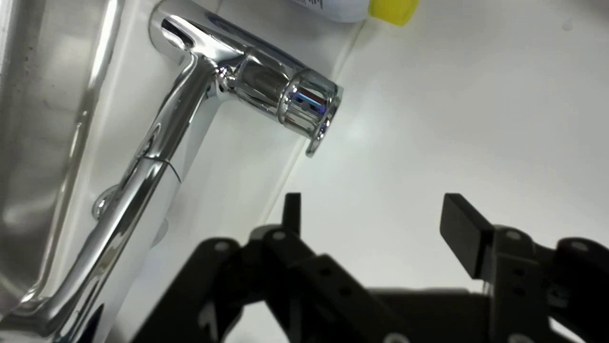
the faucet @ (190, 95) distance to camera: 28 cm
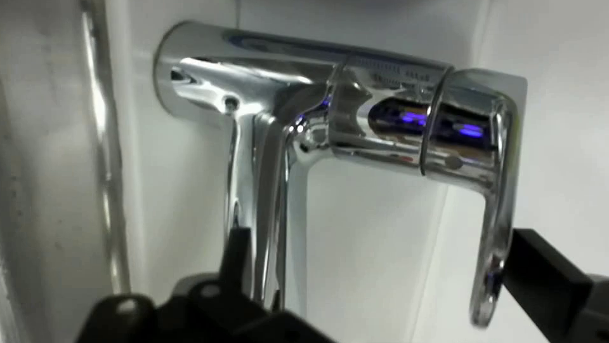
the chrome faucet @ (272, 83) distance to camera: 23 cm
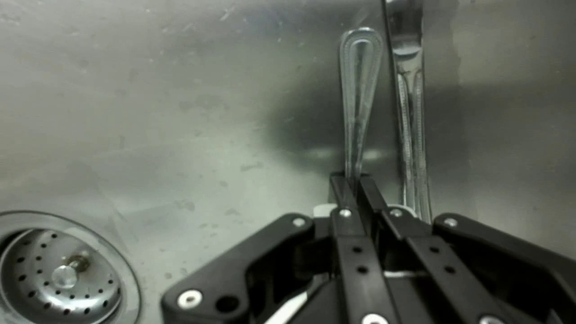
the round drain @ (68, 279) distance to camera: 22 cm
